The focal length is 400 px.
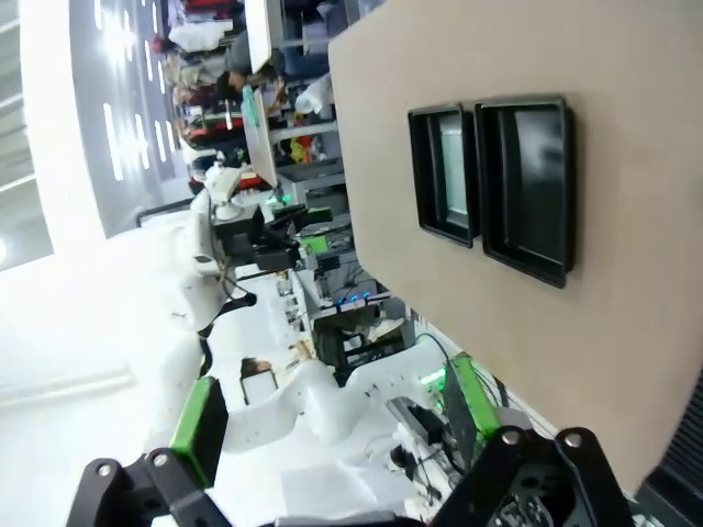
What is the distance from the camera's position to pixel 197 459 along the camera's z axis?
0.10 metres

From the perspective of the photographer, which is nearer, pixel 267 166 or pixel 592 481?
pixel 592 481

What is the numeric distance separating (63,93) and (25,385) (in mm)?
3438

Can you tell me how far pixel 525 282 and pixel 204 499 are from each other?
45.4 centimetres

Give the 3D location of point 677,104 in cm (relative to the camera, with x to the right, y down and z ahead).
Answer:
(24.7, -12.9, 21.0)

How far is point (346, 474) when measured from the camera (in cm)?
125.3

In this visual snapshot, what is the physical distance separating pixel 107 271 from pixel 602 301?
4363mm

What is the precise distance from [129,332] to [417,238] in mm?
4185

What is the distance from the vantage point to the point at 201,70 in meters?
4.41

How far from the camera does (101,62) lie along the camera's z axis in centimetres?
386.2

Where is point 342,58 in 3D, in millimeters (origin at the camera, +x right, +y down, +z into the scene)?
(-25, -488, 815)

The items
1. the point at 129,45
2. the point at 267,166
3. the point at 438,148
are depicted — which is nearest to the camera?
the point at 438,148

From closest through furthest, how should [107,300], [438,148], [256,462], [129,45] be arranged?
[438,148], [256,462], [107,300], [129,45]

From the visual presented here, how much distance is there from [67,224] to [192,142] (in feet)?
5.24

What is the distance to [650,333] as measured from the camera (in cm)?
29.0

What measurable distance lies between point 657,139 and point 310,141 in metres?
4.25

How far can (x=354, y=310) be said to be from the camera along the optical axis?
297.0cm

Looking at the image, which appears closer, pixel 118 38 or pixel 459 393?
pixel 459 393

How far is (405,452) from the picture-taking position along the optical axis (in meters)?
1.26

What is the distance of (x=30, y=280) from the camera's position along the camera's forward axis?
10.827 feet

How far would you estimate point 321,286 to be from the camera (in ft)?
11.25

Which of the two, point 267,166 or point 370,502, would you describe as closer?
point 370,502

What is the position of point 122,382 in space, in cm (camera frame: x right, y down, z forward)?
(-272.1, 128.9, 402.8)
